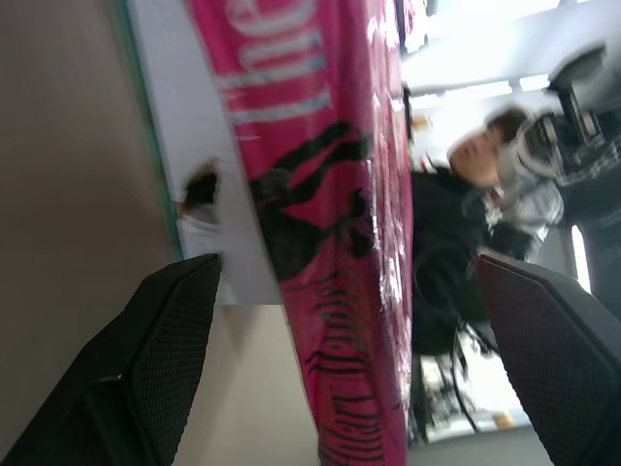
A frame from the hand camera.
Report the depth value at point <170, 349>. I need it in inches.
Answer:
I'd say 2.8 inches.
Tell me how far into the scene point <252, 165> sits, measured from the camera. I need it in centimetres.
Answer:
The depth is 7.5 centimetres.
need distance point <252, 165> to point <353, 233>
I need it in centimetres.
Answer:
Somewhere around 2.4 centimetres.
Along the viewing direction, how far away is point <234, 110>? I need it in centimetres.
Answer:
Its depth is about 7.1 centimetres.
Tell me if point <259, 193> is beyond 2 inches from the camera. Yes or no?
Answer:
Yes
